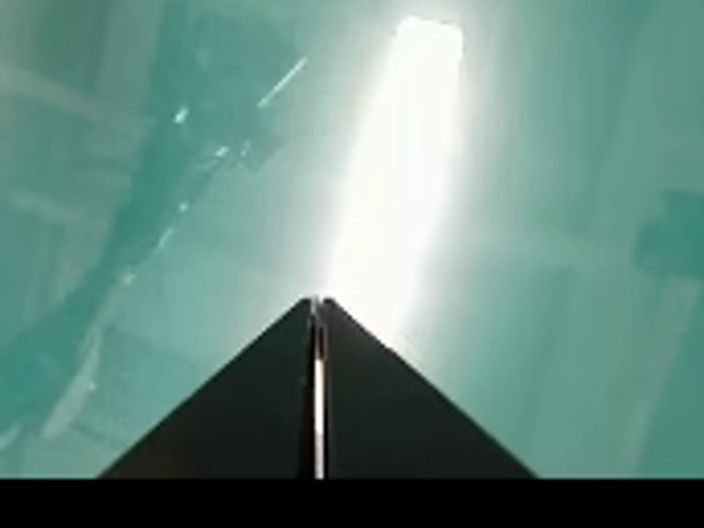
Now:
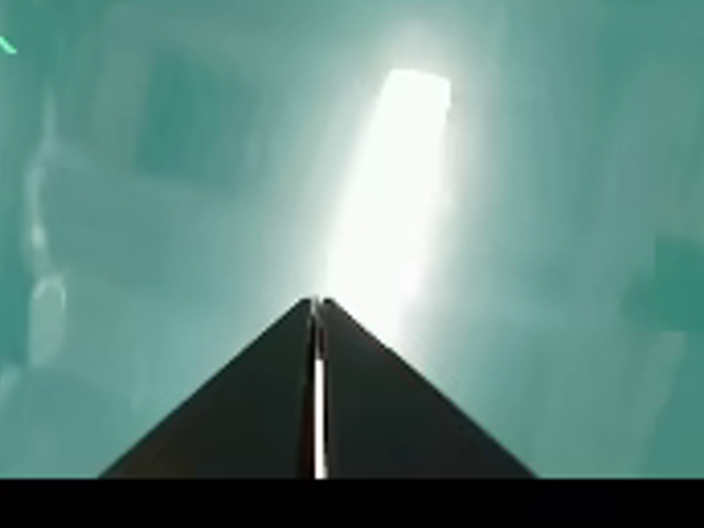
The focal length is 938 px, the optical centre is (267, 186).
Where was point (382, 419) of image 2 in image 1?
on the gripper
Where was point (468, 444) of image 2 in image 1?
on the gripper
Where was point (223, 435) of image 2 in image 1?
on the gripper
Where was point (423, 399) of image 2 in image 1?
on the gripper
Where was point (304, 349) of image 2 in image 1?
on the gripper
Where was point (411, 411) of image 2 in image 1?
on the gripper
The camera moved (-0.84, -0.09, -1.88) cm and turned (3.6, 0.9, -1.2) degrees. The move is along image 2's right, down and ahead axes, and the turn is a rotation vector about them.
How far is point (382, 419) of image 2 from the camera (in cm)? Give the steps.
In image 1: it moves with the camera, so can't triangulate
Estimated depth ≈ 11.9 cm
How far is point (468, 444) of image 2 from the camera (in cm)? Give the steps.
In image 1: it moves with the camera, so can't triangulate
Estimated depth ≈ 11.3 cm
